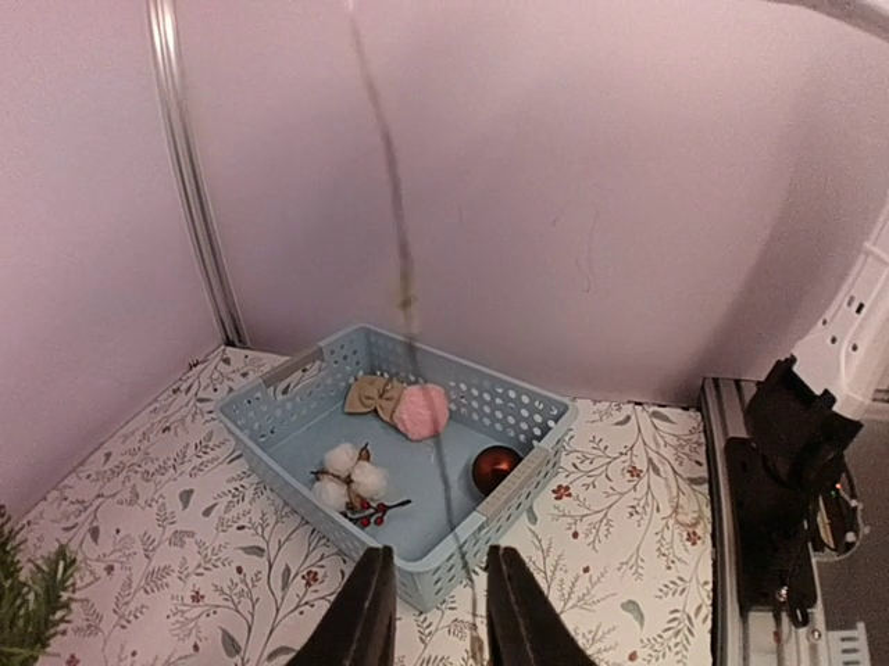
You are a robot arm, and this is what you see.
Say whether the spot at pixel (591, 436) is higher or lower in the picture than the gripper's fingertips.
higher
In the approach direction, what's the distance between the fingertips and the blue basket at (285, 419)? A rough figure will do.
35 centimeters
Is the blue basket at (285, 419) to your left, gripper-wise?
yes
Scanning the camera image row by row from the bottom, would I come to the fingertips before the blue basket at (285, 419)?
yes
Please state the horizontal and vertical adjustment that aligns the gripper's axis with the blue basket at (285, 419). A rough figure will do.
left by 17 centimeters / down by 22 centimeters
